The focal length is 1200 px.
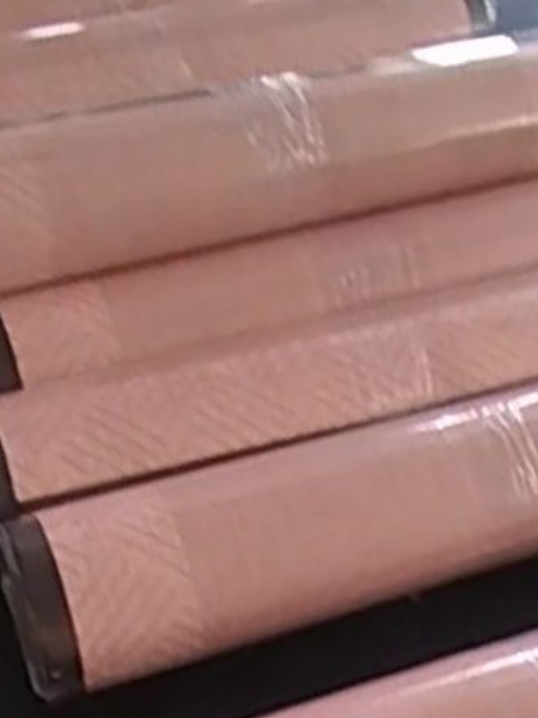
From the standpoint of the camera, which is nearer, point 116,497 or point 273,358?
point 116,497

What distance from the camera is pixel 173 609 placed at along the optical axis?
1.866 ft

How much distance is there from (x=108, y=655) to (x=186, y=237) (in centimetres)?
28.1

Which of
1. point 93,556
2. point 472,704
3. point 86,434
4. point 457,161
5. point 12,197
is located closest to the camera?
point 472,704

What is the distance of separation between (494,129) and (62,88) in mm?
279

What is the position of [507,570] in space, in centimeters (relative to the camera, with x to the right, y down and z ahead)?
(13.3, 11.7, 65.6)

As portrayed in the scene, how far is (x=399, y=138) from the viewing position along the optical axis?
0.779 meters

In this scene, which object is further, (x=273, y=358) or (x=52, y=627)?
(x=273, y=358)

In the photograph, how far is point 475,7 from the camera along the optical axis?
0.873 m

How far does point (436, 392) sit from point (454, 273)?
4.52 inches

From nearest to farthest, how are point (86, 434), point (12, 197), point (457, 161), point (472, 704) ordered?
point (472, 704), point (86, 434), point (12, 197), point (457, 161)

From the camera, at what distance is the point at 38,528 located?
587mm

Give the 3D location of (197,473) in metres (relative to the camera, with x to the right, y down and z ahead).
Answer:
(-0.037, 0.060, 0.620)

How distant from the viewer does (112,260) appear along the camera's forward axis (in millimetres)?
733

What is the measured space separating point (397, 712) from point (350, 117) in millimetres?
395

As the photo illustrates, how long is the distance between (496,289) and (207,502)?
0.265m

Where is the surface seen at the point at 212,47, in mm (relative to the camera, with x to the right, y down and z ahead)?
(-38, -206, 827)

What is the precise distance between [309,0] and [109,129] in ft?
0.696

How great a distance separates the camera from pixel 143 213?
2.385ft

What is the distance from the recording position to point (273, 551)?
23.05 inches

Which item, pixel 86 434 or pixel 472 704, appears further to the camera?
pixel 86 434

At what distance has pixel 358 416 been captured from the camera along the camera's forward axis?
2.215 feet

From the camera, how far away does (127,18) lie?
0.821 meters
